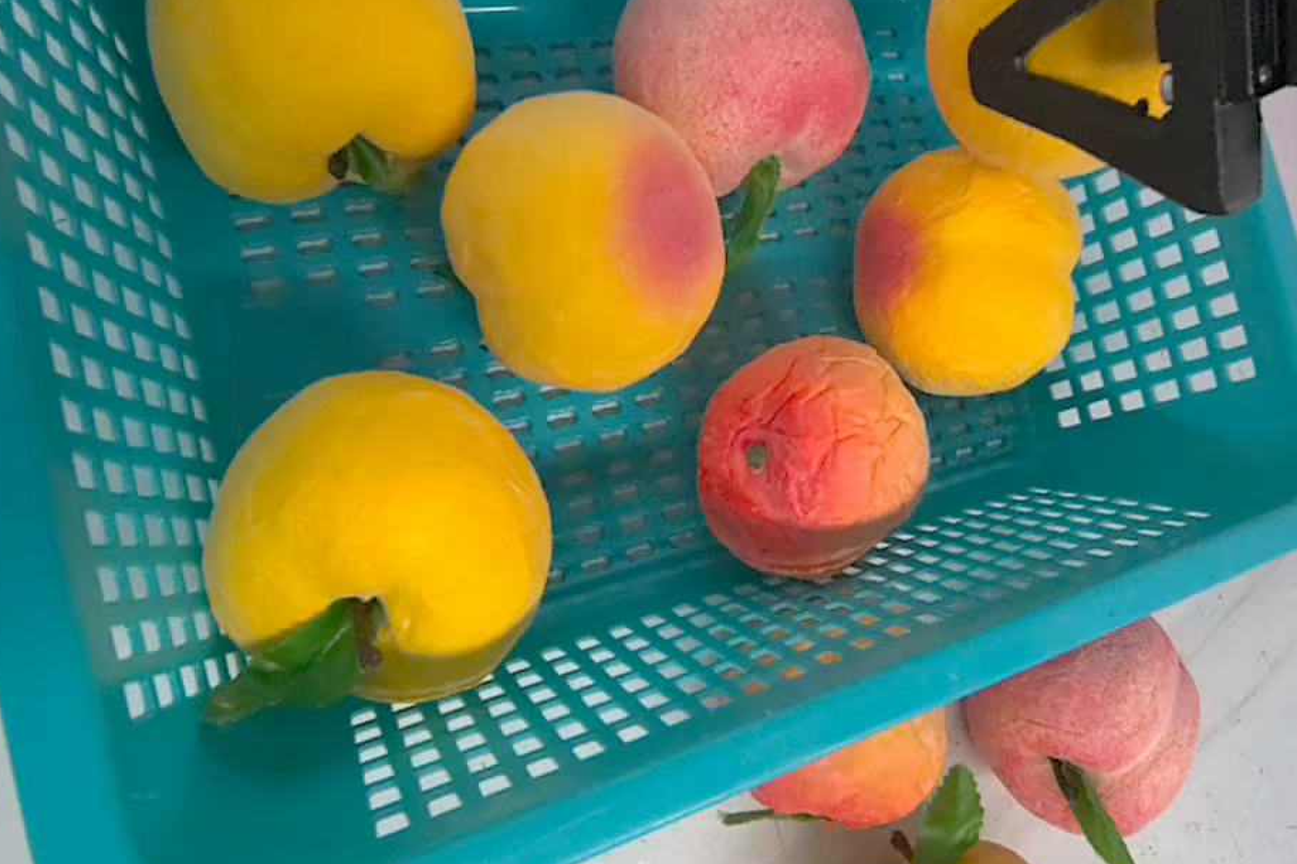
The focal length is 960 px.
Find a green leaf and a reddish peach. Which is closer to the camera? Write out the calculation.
Green leaf: at (1104, 834), depth ≈ 29.4 cm
Reddish peach: at (811, 427), depth ≈ 26.6 cm
Comparison: 26.6 < 29.4
Closer: reddish peach
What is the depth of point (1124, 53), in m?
0.229
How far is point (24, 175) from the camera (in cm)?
18.4
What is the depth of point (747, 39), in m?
0.273
